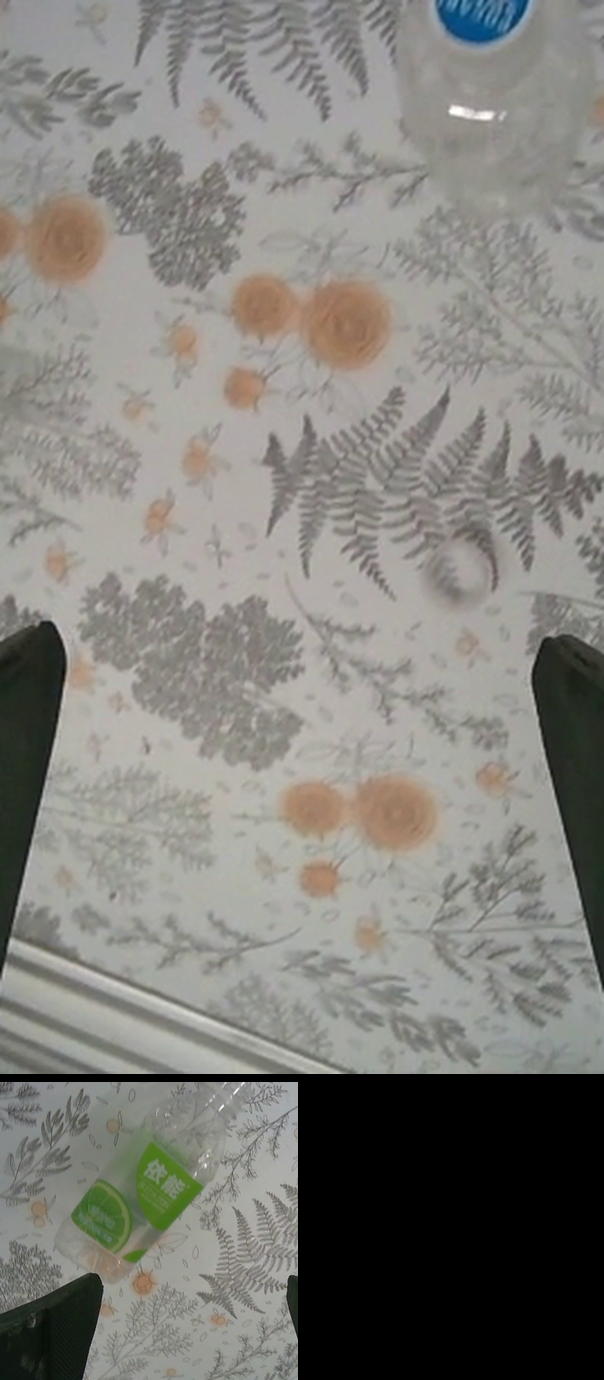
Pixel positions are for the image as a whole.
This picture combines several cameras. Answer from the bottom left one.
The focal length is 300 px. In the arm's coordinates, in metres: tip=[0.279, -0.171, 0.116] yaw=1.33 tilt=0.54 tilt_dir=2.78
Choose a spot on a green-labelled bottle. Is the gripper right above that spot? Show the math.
Green-labelled bottle: pixel (141, 1197)
Where the gripper would land: (184, 1222)
Offset right in the image ≈ -0.029 m
Offset up in the image ≈ 0.033 m
Image right, in the arm's axes = (cos(yaw), sin(yaw)) = (cos(1.33), sin(1.33)) = (0.238, 0.971)
Image up, in the arm's axes = (-sin(yaw), cos(yaw)) = (-0.971, 0.238)
Move = offset right · image right + offset up · image up = -0.029 · (0.238, 0.971) + 0.033 · (-0.971, 0.238) = (-0.039, -0.020) m
New position = tip + move = (0.279, -0.171) + (-0.039, -0.020) = (0.240, -0.191) m
Distance to move = √((-0.039)² + (-0.020)²) = 0.044 m
Lined up (within 0.02 m)? 0.044 ≥ 0.02, so no
